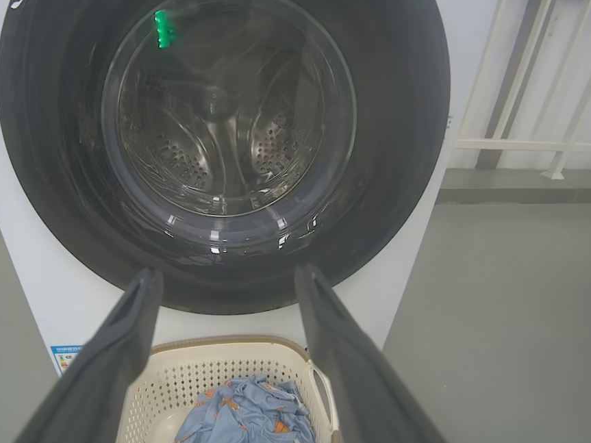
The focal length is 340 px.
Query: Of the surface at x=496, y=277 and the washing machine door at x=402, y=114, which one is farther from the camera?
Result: surface at x=496, y=277
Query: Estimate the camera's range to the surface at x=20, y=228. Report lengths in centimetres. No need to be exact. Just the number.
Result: 36
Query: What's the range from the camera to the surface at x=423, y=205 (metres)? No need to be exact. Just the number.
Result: 0.51
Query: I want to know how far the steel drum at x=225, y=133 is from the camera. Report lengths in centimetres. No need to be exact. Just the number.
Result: 43
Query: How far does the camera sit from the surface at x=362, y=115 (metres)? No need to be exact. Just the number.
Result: 0.39
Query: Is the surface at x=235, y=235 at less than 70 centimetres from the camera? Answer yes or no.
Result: Yes.
